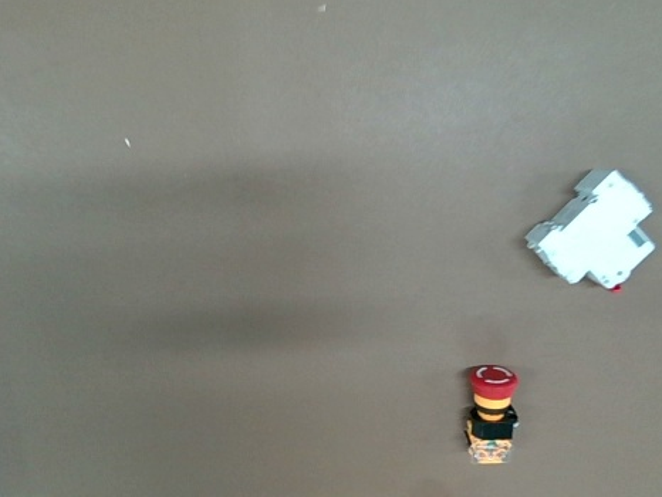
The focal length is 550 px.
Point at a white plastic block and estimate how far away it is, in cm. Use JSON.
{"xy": [594, 240], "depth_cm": 39.9}
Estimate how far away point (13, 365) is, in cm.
44.2
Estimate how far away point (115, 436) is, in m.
0.466
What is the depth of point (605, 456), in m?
0.493
